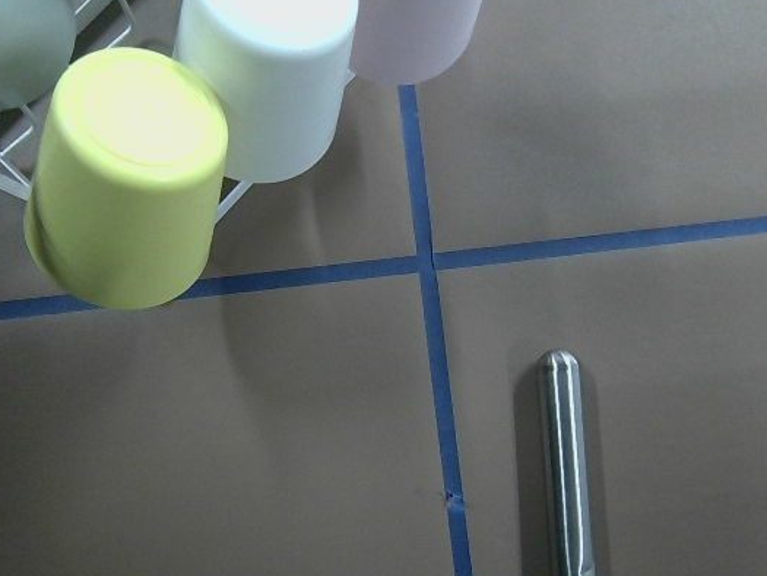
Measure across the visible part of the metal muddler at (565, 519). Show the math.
Actual span: about 2.1 cm
Edges: (550, 520), (589, 518)
Span in pixels = sqrt((589 - 550)^2 + (520 - 518)^2) = 39 px
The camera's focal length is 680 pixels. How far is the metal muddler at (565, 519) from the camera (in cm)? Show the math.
Depth = focal length * actual span / span in pixels = 680 * 2.1 / 39 = 36.6 cm
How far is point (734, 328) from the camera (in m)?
0.387
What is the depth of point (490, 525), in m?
0.378
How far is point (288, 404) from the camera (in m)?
0.375
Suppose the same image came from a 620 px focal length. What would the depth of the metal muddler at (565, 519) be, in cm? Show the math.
Depth = focal length * actual span / span in pixels = 620 * 2.1 / 39 = 33.4 cm
